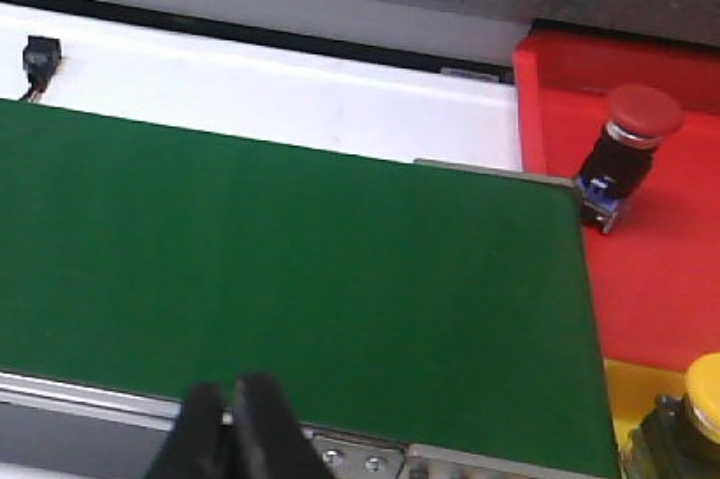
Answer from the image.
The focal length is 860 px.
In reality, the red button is 0.035 meters wide.
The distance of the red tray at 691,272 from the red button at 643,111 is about 0.098 meters.
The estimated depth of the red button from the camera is 0.435 meters.
